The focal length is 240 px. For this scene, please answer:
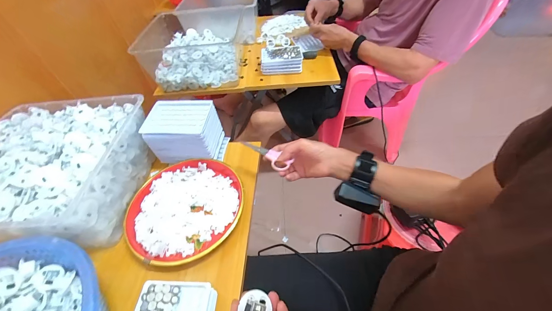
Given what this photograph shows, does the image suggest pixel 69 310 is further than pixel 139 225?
No

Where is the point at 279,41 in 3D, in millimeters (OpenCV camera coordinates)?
(14, -428, 897)

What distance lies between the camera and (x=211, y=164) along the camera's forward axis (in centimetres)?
52.4

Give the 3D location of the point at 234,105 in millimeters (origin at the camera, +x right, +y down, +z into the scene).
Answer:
(-241, -284, 1375)

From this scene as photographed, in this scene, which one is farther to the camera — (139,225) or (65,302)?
(139,225)

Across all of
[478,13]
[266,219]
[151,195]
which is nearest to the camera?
[151,195]

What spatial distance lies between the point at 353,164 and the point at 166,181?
1.236ft

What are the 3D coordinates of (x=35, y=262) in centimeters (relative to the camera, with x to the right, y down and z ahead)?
(-35.2, 15.7, 35.1)

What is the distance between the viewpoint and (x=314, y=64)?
0.820m

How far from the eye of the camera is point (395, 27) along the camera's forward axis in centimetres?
76.6

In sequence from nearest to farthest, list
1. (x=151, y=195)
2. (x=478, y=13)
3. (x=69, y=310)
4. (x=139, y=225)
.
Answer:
(x=69, y=310), (x=139, y=225), (x=151, y=195), (x=478, y=13)

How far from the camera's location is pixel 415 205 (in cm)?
37.4

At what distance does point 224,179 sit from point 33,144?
33.7cm

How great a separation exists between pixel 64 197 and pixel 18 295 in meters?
0.147

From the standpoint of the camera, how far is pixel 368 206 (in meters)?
0.385

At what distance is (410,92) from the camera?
0.908m

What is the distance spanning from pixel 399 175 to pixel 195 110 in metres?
0.411

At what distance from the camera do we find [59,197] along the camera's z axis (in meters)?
0.353

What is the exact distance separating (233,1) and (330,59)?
0.626 m

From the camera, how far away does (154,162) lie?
56.6cm

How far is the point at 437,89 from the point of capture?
6.374 feet

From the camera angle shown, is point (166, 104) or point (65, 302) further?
point (166, 104)

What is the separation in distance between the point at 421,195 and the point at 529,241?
0.200 meters
